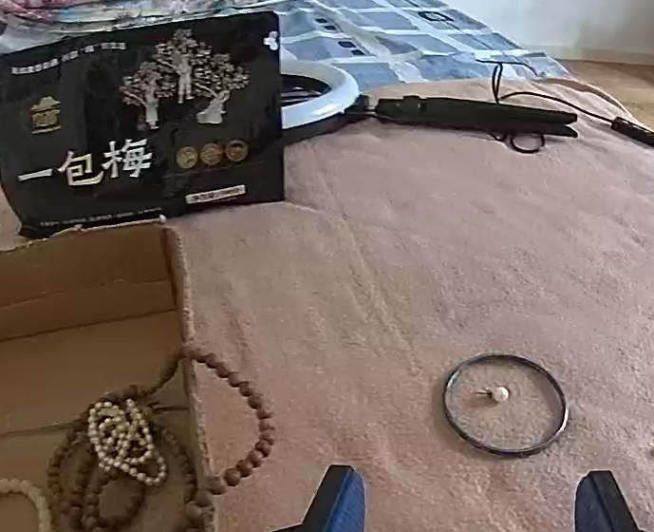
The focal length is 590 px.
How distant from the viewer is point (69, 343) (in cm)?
34.7

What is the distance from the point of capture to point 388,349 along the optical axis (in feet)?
1.130

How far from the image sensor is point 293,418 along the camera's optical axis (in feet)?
1.000

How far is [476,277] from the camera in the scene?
39.4 cm

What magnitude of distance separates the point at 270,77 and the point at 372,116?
7.47 inches

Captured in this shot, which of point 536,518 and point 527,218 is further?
point 527,218

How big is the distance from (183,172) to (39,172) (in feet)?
0.394

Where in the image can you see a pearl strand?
[121,433]

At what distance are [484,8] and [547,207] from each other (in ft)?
5.119

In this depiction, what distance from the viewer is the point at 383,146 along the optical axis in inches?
22.03

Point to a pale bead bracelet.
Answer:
[3,523]

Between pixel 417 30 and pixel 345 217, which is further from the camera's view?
pixel 417 30

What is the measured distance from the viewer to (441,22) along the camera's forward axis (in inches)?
41.64

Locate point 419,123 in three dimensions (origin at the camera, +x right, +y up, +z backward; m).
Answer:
(0.092, 0.150, -0.601)

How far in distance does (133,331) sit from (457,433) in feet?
0.677

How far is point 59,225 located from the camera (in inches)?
17.89

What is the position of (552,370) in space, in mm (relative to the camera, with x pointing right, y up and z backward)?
(132, -61, -324)

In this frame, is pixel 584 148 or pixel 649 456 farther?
pixel 584 148

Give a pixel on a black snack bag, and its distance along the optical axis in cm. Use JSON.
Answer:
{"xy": [141, 124], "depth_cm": 43.8}

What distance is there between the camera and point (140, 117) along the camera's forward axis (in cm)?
43.6
